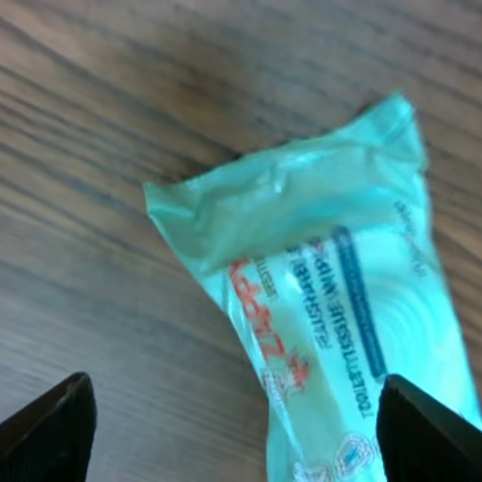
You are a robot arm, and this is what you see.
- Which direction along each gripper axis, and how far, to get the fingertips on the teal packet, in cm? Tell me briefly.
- 1.8 cm to the right, 2.0 cm up and 4.7 cm forward, gripper frame.
